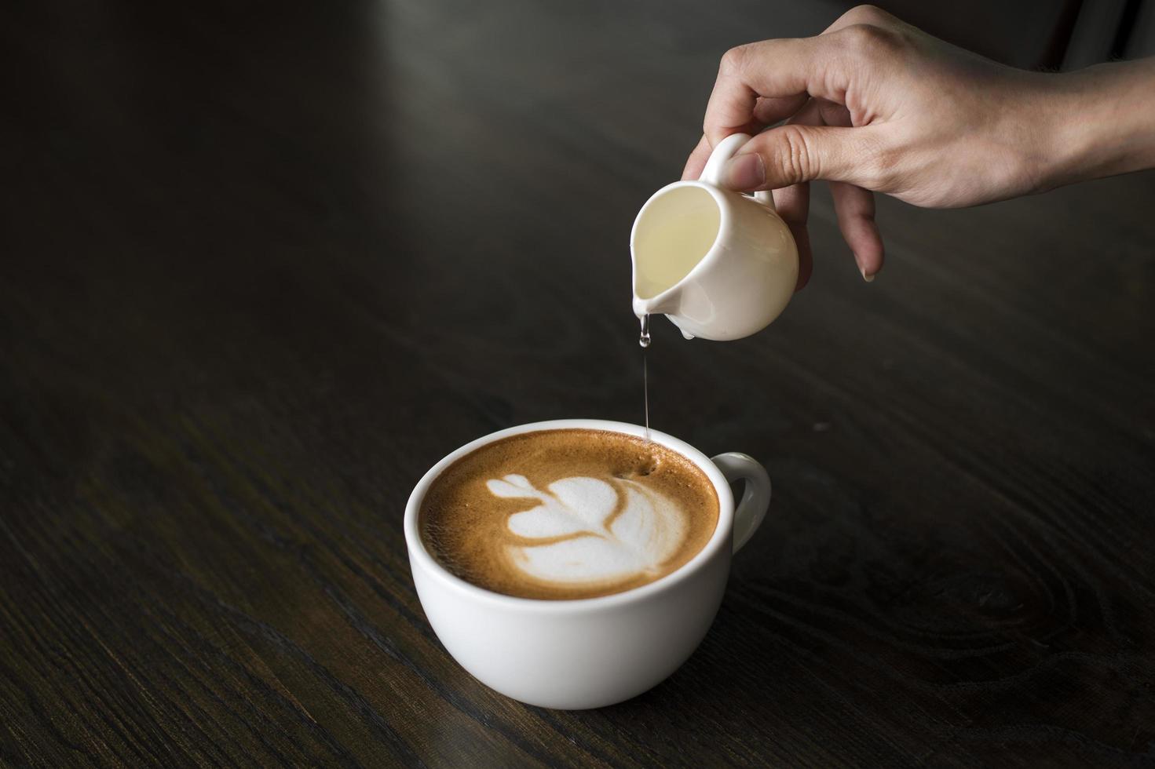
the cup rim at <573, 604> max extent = 9.7 cm
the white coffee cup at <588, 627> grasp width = 10.1 cm
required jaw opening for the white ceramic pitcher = 5.2 cm
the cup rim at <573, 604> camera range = 49.1 cm
